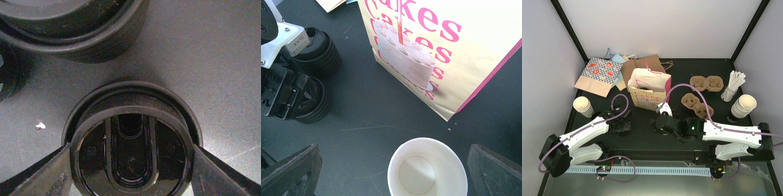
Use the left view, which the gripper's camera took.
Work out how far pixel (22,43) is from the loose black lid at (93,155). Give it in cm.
6.2 centimetres
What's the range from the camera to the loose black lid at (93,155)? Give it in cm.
8.4 centimetres
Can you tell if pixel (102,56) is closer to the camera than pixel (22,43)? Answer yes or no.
no
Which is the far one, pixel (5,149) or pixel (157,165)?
pixel (5,149)
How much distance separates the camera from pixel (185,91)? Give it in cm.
13.5 centimetres
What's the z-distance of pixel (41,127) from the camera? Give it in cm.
14.1 centimetres
